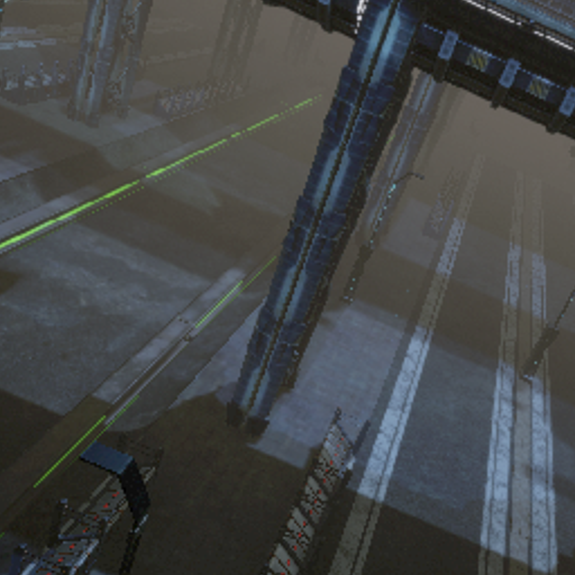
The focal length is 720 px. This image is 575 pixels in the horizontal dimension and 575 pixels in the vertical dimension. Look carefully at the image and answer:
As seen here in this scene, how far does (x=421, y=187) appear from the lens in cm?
4383

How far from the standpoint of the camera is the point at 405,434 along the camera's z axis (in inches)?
838

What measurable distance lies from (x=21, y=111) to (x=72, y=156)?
13.7ft

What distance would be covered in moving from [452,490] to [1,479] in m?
11.1

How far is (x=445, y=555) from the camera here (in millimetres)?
17327

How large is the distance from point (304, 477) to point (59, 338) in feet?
28.6

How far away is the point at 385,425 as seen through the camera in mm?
21398

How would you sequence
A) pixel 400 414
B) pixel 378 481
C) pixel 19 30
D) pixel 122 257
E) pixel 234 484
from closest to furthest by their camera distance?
1. pixel 234 484
2. pixel 378 481
3. pixel 400 414
4. pixel 122 257
5. pixel 19 30

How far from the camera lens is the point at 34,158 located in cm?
3012

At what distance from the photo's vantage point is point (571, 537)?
19149mm

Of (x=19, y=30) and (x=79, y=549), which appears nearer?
(x=79, y=549)

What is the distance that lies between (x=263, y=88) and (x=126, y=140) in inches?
729

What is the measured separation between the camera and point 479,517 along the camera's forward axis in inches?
744

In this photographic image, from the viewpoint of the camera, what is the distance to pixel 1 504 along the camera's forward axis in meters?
16.0

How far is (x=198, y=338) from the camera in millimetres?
24516

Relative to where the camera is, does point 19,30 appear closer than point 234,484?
No

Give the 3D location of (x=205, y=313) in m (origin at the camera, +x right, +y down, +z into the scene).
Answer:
(-2.48, 0.92, 24.69)

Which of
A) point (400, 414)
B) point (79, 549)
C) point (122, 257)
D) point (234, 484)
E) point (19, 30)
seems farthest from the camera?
point (19, 30)

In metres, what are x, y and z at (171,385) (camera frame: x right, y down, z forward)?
(-3.12, 2.87, 21.63)

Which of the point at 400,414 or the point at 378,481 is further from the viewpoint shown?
the point at 400,414

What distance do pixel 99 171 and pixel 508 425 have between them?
20.2 meters

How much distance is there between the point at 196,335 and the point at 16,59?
22.1 meters

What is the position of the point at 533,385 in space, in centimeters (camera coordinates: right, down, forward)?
(956, 381, 2639)
